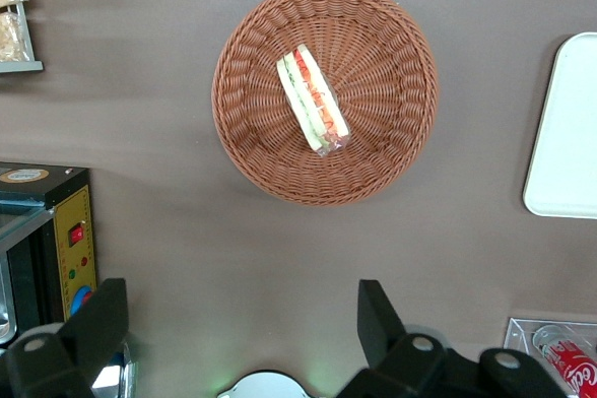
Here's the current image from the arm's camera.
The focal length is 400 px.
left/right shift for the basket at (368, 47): Right 140 mm
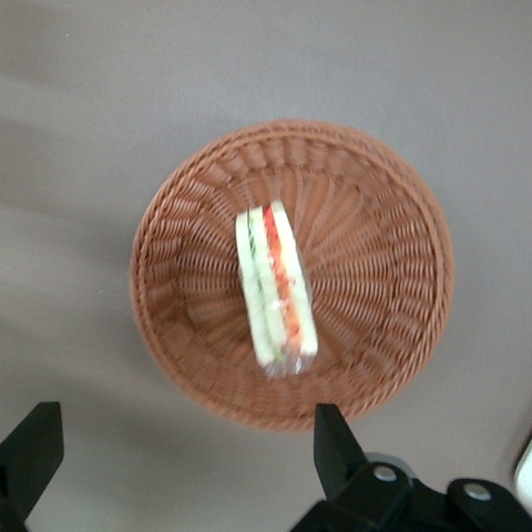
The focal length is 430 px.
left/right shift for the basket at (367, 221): Right 153 mm
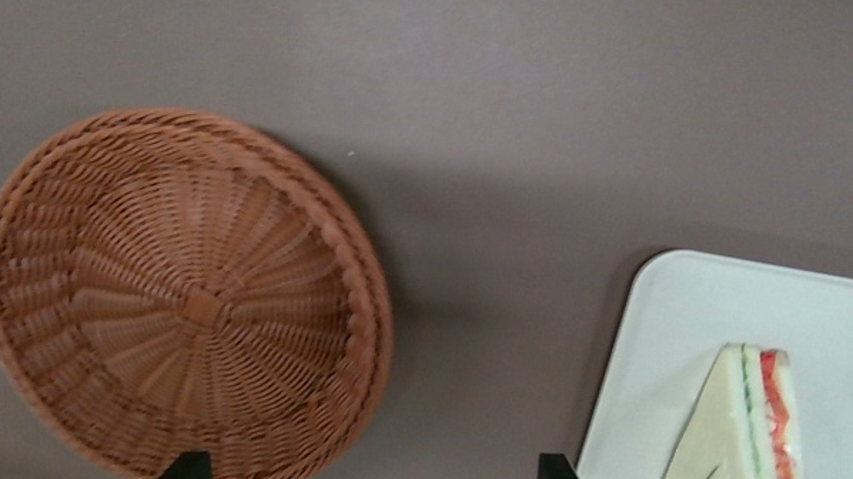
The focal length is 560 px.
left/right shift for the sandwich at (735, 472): Right 235 mm
